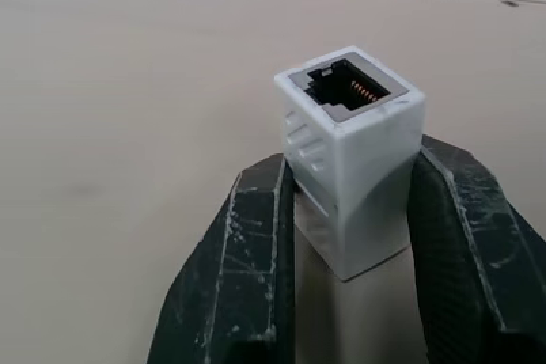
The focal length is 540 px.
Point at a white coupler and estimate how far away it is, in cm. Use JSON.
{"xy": [351, 158], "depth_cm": 8.1}
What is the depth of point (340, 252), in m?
0.091
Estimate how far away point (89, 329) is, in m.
0.083
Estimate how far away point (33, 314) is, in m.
0.086
